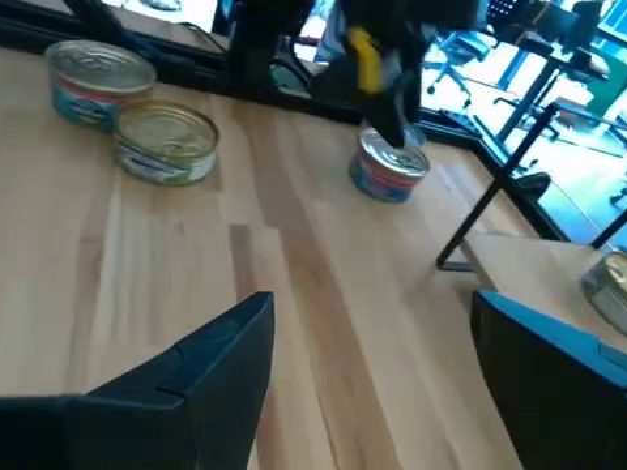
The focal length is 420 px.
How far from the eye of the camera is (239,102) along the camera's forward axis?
0.519 meters

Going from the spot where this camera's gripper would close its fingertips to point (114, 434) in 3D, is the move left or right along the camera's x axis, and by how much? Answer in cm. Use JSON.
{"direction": "left", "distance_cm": 3.8}

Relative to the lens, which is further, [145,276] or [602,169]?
[602,169]

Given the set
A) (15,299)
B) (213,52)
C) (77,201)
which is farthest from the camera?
(213,52)

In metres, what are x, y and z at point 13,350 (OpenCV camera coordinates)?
(-0.160, 0.062, 0.234)

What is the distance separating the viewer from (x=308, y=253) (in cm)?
36.8

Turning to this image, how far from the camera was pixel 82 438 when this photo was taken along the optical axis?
4.0 centimetres

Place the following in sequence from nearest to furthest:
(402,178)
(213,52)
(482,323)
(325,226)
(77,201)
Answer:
(482,323) < (77,201) < (325,226) < (402,178) < (213,52)

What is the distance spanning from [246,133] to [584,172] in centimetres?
374.1

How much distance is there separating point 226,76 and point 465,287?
14.26 inches

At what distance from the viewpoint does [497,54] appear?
3625mm

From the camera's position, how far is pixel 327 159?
1.617 ft

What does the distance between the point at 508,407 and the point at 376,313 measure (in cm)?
25.9

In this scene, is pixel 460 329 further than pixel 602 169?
No

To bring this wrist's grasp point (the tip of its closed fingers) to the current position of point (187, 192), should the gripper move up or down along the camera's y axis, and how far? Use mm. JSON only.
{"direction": "up", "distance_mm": 55}

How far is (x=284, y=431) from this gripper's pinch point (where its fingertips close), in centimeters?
17.5

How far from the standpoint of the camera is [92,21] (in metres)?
0.440

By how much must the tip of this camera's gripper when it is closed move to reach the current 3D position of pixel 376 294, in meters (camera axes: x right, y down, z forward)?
(0.037, 0.032, 0.250)

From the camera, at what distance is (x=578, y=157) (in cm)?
360.3

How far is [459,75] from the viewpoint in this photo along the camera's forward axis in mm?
3537

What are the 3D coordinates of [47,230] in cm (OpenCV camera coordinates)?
(-17.9, -0.3, 29.6)

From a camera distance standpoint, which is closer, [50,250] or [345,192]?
[50,250]

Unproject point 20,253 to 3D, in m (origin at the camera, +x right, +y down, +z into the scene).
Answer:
(-0.185, 0.012, 0.277)

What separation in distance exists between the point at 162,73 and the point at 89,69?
0.386 ft

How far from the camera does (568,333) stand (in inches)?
3.05

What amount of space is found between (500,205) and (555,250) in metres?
0.147

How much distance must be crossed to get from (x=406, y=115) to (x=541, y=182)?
302 millimetres
